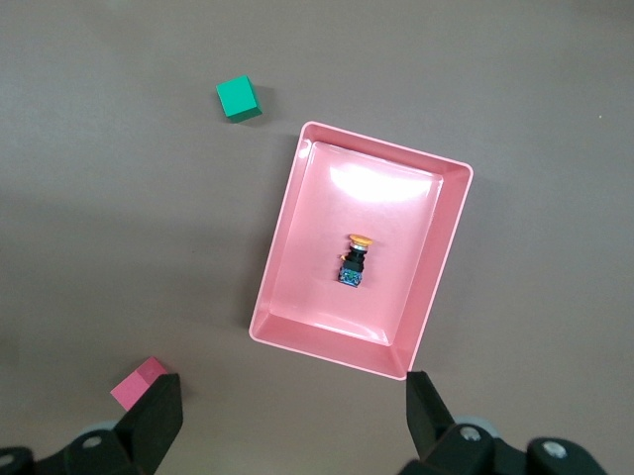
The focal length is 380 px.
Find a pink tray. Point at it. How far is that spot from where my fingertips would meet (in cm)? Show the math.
Where the fingertips would meet: at (294, 378), depth ≈ 16.4 cm
Pink tray: at (390, 193), depth ≈ 61.6 cm
Forward = object depth - fingertip depth = 61.6 - 16.4 = 45.2 cm
Right of the fingertips ≈ 12.5 cm
Down from the fingertips ≈ -13.3 cm
Distance = sqrt(forward^2 + right^2 + down^2) = sqrt(45.2^2 + 12.5^2 + (-13.3)^2) = 48.7 cm
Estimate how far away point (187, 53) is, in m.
0.606
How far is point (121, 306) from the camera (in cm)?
66.0
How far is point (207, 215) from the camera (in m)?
0.635
